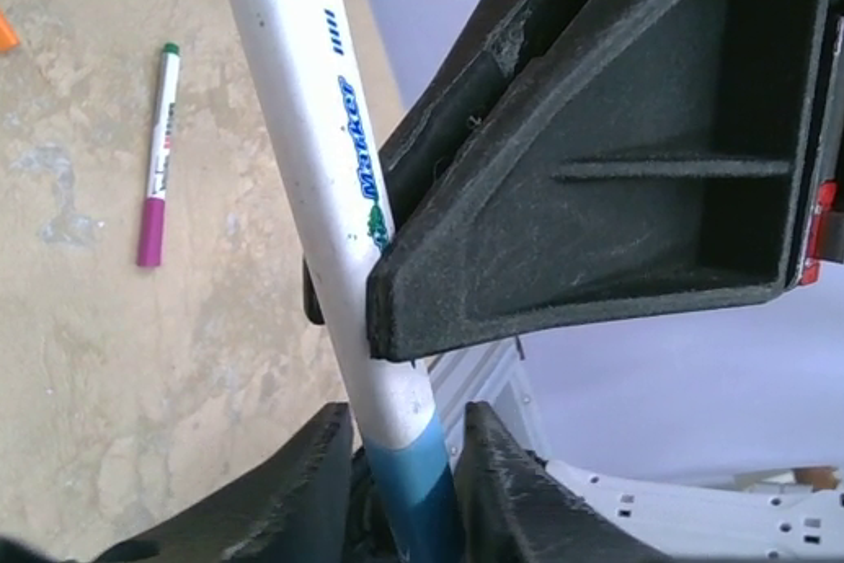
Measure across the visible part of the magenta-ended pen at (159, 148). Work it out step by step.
Physical size ≈ 13.9 cm
Edges: (148, 267), (170, 43)
Apparent size = sqrt((170 - 148)^2 + (267 - 43)^2) = 225 px
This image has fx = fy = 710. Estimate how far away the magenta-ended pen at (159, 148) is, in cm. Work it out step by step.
Depth = focal length * physical size / apparent size = 710 * 13.9 / 225 = 43.9 cm
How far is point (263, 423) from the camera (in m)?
0.48
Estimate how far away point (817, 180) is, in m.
0.12
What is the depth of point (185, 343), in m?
0.43
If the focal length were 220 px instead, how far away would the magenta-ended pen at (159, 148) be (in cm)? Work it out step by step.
Depth = focal length * physical size / apparent size = 220 * 13.9 / 225 = 13.6 cm
